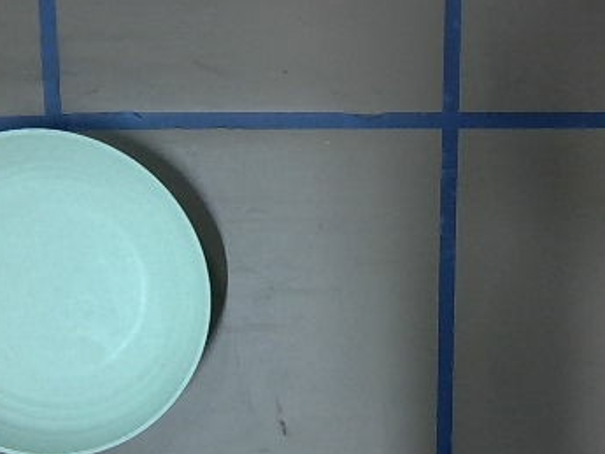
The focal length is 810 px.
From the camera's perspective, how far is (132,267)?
510 mm

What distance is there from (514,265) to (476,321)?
0.04 metres

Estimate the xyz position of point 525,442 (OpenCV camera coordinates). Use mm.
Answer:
(143, 139, 515)

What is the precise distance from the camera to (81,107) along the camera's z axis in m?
0.50

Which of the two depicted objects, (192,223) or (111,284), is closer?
(192,223)

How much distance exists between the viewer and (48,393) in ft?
1.71

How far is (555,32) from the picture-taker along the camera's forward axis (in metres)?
0.48

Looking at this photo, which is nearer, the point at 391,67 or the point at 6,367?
the point at 391,67

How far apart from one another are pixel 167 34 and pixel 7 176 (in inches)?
5.13

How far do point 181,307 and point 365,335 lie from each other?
0.380ft

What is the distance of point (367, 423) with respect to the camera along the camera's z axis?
519mm

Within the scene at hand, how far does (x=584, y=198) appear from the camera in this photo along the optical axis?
1.612 feet

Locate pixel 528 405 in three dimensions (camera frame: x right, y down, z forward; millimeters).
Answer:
(144, 114, 511)

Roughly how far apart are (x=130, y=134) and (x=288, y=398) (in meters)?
0.19

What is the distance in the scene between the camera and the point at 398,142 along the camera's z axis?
1.621ft

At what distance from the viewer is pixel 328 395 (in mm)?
518

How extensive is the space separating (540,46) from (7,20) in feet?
1.06

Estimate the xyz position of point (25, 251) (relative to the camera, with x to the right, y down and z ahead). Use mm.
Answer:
(-171, 15, 513)

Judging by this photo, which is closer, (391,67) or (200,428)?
(391,67)

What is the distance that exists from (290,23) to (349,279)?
16.1 centimetres

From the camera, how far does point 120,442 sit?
499 mm
